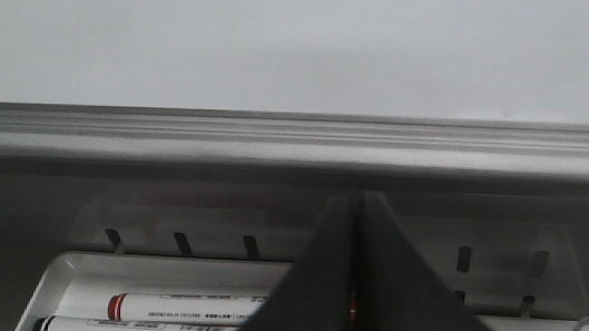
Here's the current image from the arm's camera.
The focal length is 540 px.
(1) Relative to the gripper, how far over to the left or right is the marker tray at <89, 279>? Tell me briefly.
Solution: Around 15.7 centimeters to the left.
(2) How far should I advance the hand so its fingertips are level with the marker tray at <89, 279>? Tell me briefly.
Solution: Something like 16.6 centimeters.
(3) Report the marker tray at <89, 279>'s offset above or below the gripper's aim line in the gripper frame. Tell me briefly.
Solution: 14.7 centimeters down.
